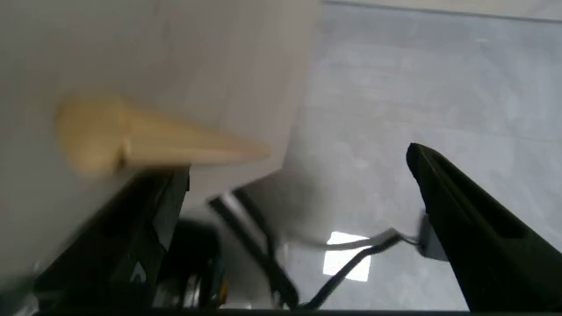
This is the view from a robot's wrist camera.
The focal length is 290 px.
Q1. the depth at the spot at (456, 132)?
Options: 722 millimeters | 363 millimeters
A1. 722 millimeters

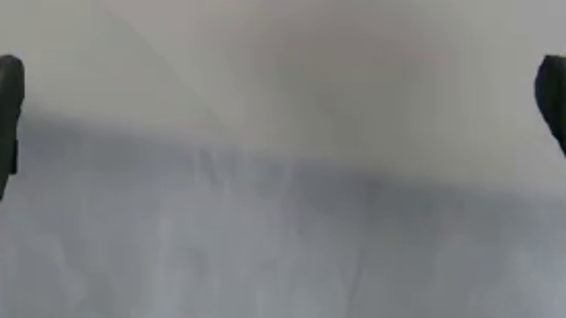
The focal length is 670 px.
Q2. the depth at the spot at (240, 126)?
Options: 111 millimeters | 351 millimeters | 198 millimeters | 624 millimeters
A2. 624 millimeters

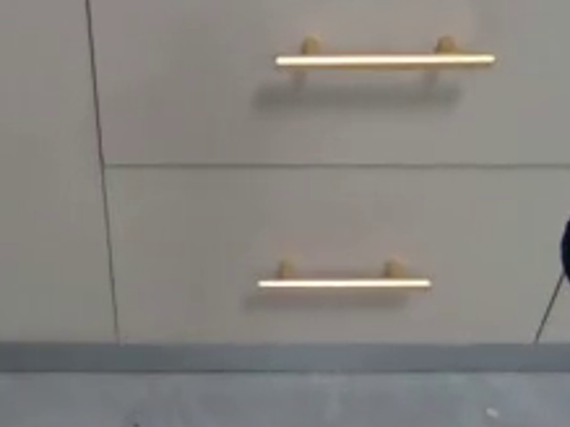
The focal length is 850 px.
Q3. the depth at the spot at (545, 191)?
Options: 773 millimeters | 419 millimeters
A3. 773 millimeters

